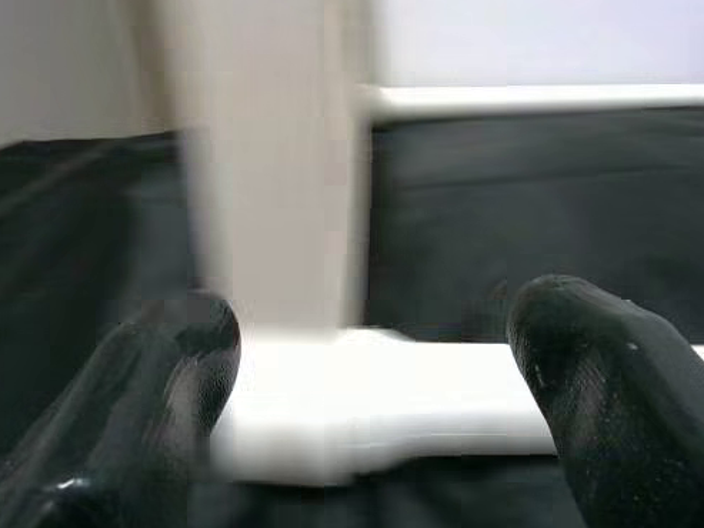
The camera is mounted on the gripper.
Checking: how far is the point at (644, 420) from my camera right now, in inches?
2.6 inches.
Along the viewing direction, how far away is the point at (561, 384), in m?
0.086 meters.
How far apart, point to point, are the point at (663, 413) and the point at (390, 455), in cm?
14.7 centimeters.
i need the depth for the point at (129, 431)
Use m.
0.061 meters.
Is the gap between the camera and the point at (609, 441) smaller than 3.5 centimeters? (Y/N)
N.
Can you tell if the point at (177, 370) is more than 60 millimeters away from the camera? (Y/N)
Y.
